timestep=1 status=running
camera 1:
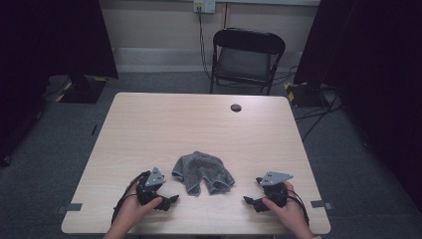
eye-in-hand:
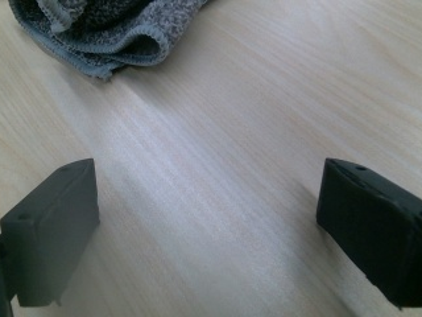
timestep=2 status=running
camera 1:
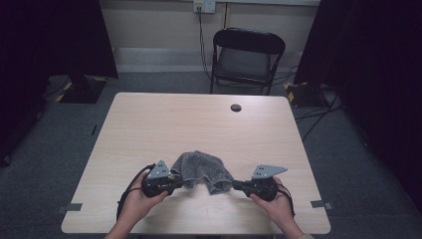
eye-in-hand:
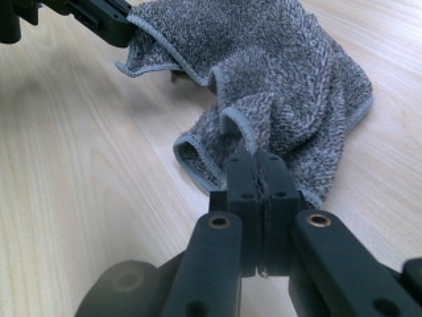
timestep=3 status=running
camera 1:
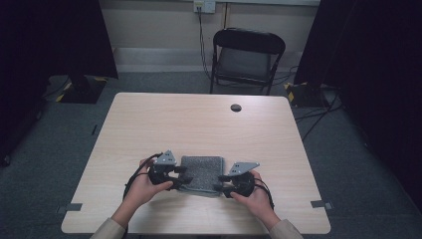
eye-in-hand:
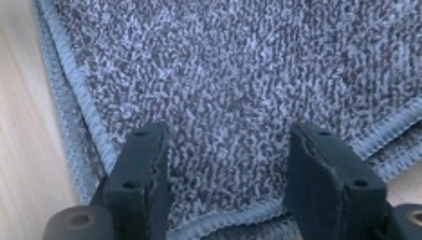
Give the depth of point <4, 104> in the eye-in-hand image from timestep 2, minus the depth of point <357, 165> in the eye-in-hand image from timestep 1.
193 mm
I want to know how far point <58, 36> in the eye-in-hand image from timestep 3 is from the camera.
146 mm
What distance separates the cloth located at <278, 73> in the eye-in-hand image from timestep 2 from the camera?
176 mm
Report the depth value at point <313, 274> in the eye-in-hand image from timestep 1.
97 mm
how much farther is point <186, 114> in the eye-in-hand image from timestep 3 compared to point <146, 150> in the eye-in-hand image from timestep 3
32 mm
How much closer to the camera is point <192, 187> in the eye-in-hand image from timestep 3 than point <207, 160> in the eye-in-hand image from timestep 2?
66 mm
